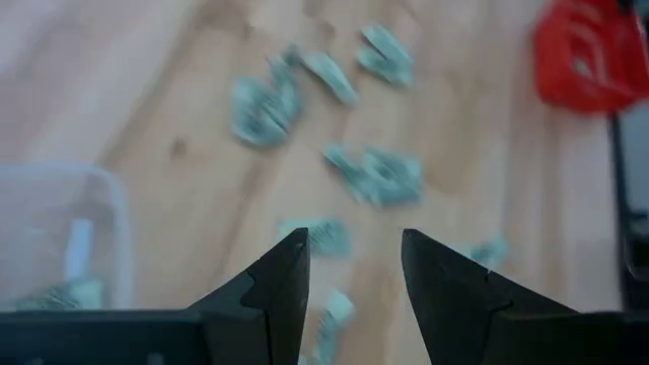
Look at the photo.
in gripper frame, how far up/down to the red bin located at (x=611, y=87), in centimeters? 3.5 cm up
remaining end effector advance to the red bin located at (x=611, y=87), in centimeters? 27.3 cm
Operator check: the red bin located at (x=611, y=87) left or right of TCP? Right
